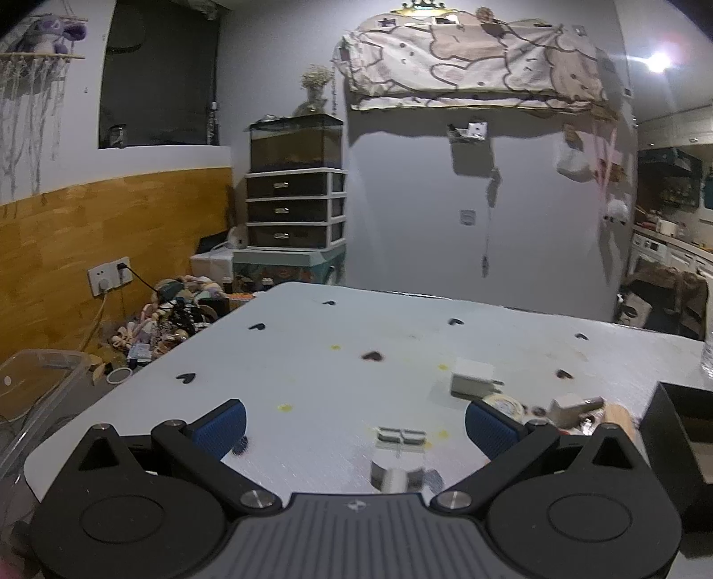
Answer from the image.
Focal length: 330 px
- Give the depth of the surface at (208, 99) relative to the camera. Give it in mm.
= 1144
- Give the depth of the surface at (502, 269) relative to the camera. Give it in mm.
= 1130
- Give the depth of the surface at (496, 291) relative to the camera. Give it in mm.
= 1165
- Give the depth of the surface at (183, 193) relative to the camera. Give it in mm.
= 1087
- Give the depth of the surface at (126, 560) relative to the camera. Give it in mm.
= 35
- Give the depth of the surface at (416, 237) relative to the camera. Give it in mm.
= 1199
